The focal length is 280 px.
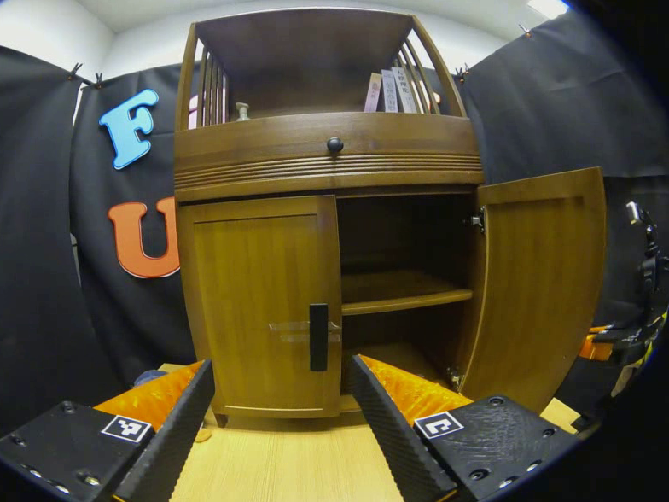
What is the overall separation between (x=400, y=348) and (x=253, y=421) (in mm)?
483

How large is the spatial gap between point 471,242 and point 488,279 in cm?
9.0

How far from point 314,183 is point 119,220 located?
0.74 metres

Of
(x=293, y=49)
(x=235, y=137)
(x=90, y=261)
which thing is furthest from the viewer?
(x=90, y=261)

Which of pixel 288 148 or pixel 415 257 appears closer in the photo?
pixel 288 148

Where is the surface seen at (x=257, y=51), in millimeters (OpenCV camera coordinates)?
(-178, -622, 537)

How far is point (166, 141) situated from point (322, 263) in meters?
0.75

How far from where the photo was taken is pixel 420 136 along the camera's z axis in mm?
419

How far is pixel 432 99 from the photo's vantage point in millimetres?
537

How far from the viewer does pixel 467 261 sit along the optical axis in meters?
0.51

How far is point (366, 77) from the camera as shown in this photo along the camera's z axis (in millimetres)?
696

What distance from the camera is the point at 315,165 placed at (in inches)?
16.11

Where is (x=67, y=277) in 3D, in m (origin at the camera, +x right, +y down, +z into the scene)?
(-0.868, 0.111, 0.575)

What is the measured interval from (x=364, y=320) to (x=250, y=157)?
64.5 centimetres

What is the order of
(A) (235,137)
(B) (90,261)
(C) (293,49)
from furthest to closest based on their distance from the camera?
(B) (90,261), (C) (293,49), (A) (235,137)

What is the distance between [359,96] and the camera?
738 mm

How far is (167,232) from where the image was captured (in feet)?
2.50

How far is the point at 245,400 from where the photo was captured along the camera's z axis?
476mm

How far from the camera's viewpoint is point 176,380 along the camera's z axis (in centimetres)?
10.6

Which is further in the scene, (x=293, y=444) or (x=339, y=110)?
(x=339, y=110)

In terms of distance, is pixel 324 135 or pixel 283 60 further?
pixel 283 60

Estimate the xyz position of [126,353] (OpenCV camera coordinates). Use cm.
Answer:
(-76.8, 46.3, 75.1)

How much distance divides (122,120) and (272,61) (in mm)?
601
